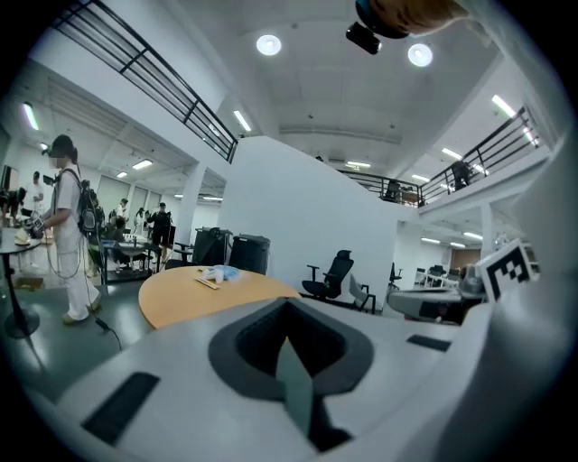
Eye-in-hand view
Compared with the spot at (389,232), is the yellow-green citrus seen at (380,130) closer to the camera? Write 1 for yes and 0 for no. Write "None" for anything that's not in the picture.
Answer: None
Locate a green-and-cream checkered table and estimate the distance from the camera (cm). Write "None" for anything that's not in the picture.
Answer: None
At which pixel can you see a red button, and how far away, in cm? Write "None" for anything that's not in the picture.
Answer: None
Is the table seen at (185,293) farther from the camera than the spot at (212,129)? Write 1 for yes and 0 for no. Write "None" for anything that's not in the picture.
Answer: 0
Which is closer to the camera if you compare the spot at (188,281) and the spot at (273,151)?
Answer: The spot at (188,281)
